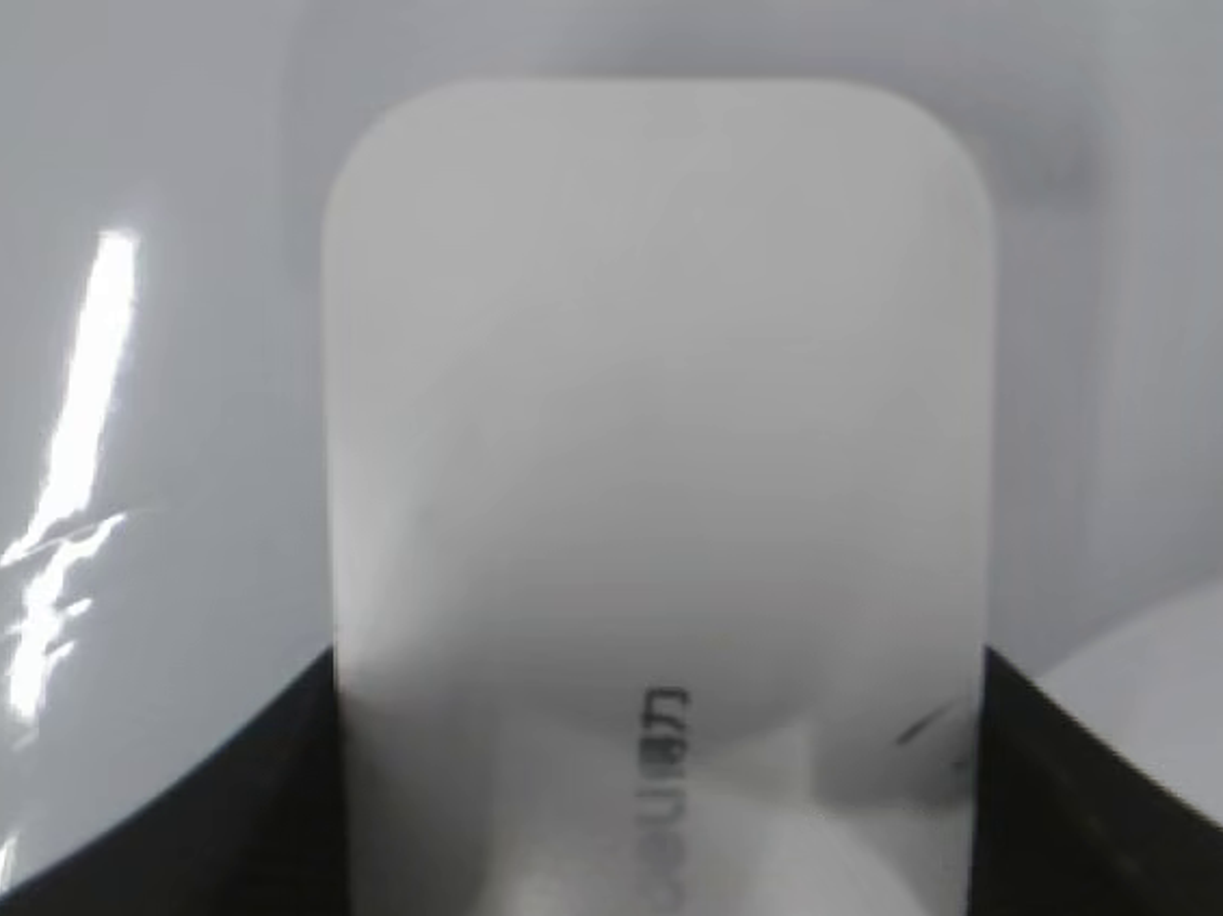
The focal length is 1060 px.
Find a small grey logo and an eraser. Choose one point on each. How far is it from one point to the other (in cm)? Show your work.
Small grey logo: at (667, 797), depth ≈ 10.0 cm
Eraser: at (661, 542), depth ≈ 9.7 cm
Gap across the image ≈ 2.4 cm
Depth gap = 10.0 - 9.7 = 0.3 cm
Distance = √(gap across the image² + depth gap²) = √(2.4² + 0.3²) = 2.4 cm
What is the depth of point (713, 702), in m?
0.099
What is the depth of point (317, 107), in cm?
12.1
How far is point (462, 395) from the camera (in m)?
0.096
